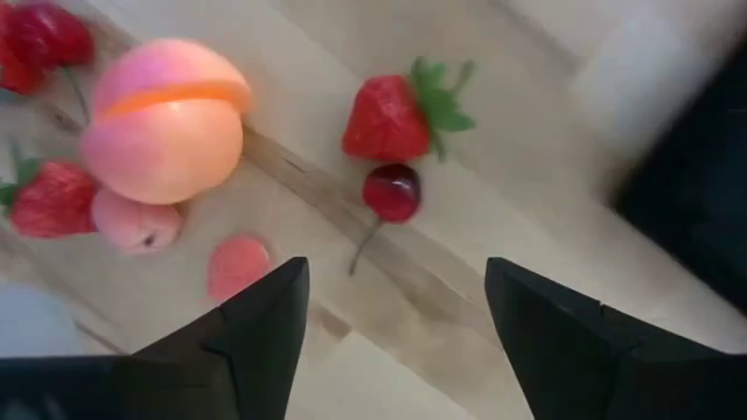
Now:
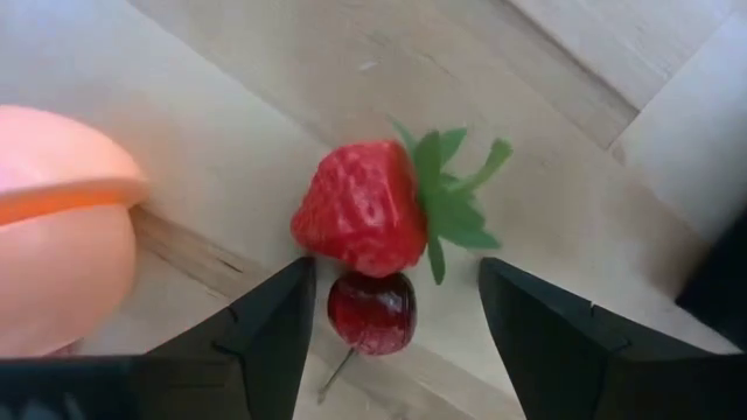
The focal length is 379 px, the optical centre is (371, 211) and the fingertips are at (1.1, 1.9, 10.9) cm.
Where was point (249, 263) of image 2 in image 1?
[308, 164]
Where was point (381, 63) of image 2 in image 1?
[408, 30]
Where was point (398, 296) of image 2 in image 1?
[409, 181]
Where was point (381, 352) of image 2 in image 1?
[396, 223]
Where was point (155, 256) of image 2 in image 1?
[245, 157]
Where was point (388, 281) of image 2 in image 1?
[402, 169]
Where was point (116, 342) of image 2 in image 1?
[216, 220]
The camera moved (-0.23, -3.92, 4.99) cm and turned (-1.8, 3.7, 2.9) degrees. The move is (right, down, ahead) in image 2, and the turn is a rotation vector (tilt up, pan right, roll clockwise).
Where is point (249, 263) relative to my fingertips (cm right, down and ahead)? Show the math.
Same point in image 1: (308, 164)
Lens distortion: small
With the camera's turn undone = (308, 164) rotated by (1.8, -3.7, -2.9) degrees = (280, 155)
Shift in y = 155 - 263 = -108 px
Pixels from centre = 155 - 211 = -56 px
Depth = (focal length × move down - pixels from centre × move ahead) / shift = (379 × (-3.92) - (-56) × 4.99) / (-108) = (-1485.68 - (-279.44)) / (-108) = -1206.24 / (-108) = 11.2 cm
Right of the camera = (x - centre x) × depth / focal length = (249 - 371) × 11.2 / 379 = -3.6 cm
Down from the camera = (y - centre y) × depth / focal length = (263 - 211) × 11.2 / 379 = 1.5 cm
From the fingertips = (right, down, depth) - fingertips = (-3.6, 1.5, 11.2) - (1.1, 1.9, 10.9) = (-4.7, -0.4, 0.3) cm
If I closed now, would that point be between the fingertips? maybe
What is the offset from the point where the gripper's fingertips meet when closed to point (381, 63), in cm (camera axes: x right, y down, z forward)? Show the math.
Same point in image 1: (408, 30)
Lens distortion: small
With the camera's turn undone = (408, 30) rotated by (1.8, -3.7, -2.9) degrees = (374, 15)
Shift in y = 15 - 63 = -48 px
Pixels from centre = 15 - 211 = -196 px
Depth = (focal length × move down - pixels from centre × move ahead) / shift = (379 × (-3.92) - (-196) × 4.99) / (-48) = (-1485.68 - (-978.04)) / (-48) = -507.64 / (-48) = 10.6 cm
Right of the camera = (x - centre x) × depth / focal length = (381 - 371) × 10.6 / 379 = 0.3 cm
Down from the camera = (y - centre y) × depth / focal length = (63 - 211) × 10.6 / 379 = -4.1 cm
From the fingertips = (right, down, depth) - fingertips = (0.3, -4.1, 10.6) - (1.1, 1.9, 10.9) = (-0.8, -6.0, -0.3) cm
If I closed now, would that point be between the fingertips? no
